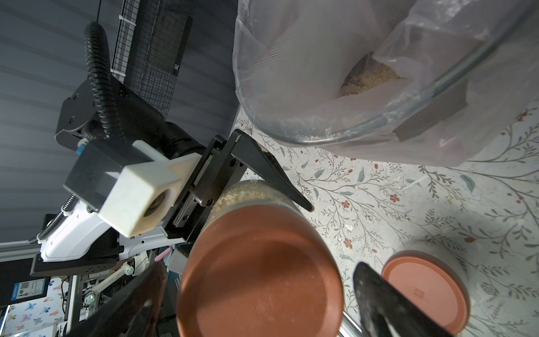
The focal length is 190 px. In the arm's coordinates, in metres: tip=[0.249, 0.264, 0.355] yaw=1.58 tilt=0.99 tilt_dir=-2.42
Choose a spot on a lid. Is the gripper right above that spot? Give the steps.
Lid: at (260, 274)
Where the gripper would land: (262, 273)
Offset right in the image ≈ 0.007 m
Offset up in the image ≈ 0.003 m
Image right, in the arm's axes = (cos(yaw), sin(yaw)) = (cos(1.58), sin(1.58)) = (-0.009, 1.000)
Image up, in the arm's axes = (-sin(yaw), cos(yaw)) = (-1.000, -0.009)
Move = offset right × image right + offset up × image up = 0.007 × (-0.009, 1.000) + 0.003 × (-1.000, -0.009) = (-0.003, 0.007) m
Target = tip + move = (0.249, 0.264) + (-0.003, 0.007) = (0.246, 0.271) m
Distance to move = √((-0.003)² + 0.007²) = 0.008 m
Lined up (within 0.02 m)? 0.008 < 0.02, so yes
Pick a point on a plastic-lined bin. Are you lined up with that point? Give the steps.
Plastic-lined bin: at (306, 87)
Where the gripper would land: (262, 273)
Offset right in the image ≈ -0.074 m (measured parallel to the ground, though from here the point appears right of the landing spot)
Offset up in the image ≈ 0.217 m
Image right, in the arm's axes = (cos(yaw), sin(yaw)) = (cos(1.58), sin(1.58)) = (-0.009, 1.000)
Image up, in the arm's axes = (-sin(yaw), cos(yaw)) = (-1.000, -0.009)
Move = offset right × image right + offset up × image up = -0.074 × (-0.009, 1.000) + 0.217 × (-1.000, -0.009) = (-0.216, -0.076) m
Target = tip + move = (0.249, 0.264) + (-0.216, -0.076) = (0.033, 0.188) m
Distance to move = √((-0.216)² + (-0.076)²) = 0.229 m
Lined up (within 0.02 m)? 0.229 ≥ 0.02, so no
